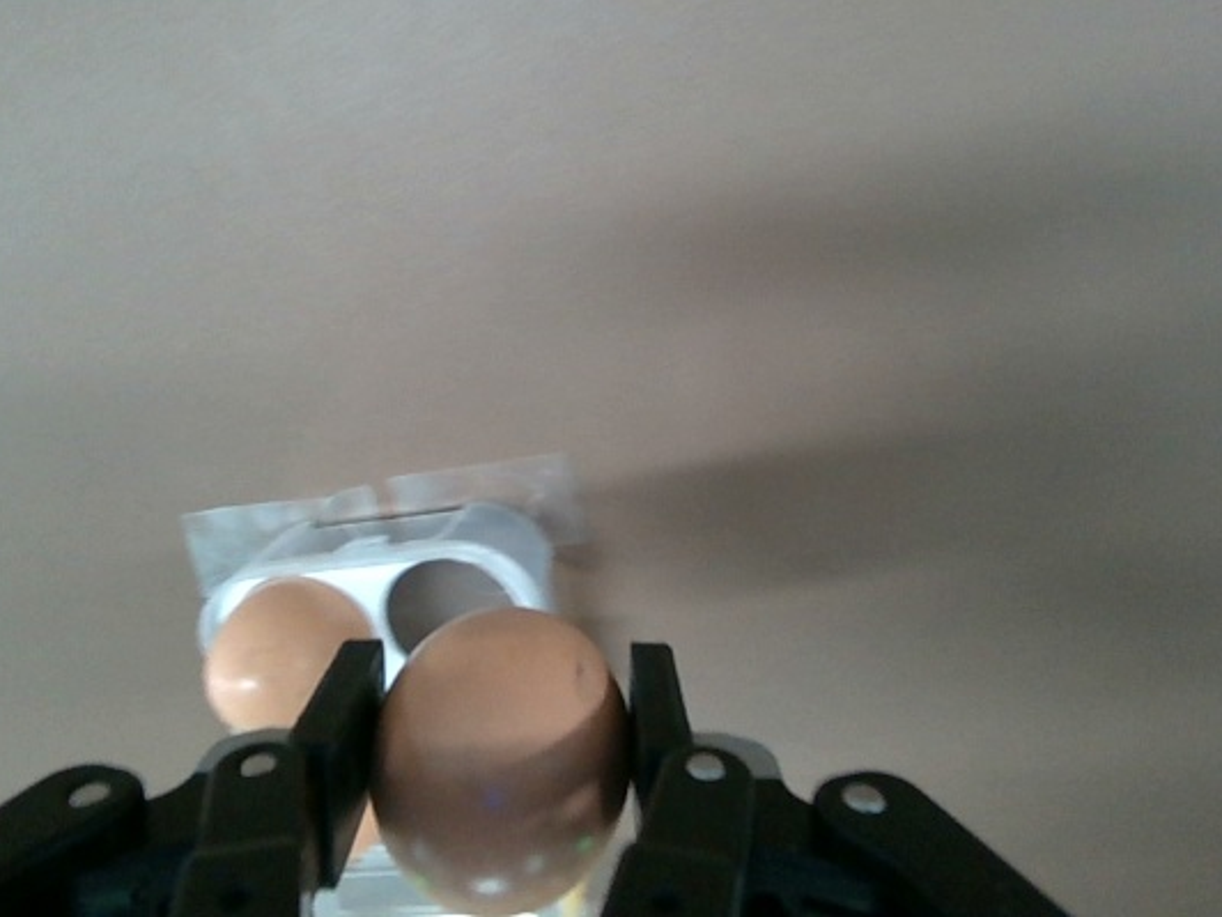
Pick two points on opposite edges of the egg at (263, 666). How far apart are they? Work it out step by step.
True span ~ 4.3 cm
Edges: (221, 715), (333, 587)
Apparent span = sqrt((333 - 221)**2 + (715 - 587)**2) = 170 px
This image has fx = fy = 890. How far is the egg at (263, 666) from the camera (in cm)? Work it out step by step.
Depth = focal length * true span / apparent span = 890 * 4.3 / 170 = 22.5 cm
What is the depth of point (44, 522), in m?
0.299
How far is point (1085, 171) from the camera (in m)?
0.228
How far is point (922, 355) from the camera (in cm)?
24.6
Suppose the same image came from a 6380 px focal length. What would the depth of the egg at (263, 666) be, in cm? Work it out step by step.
Depth = focal length * true span / apparent span = 6380 * 4.3 / 170 = 161.4 cm
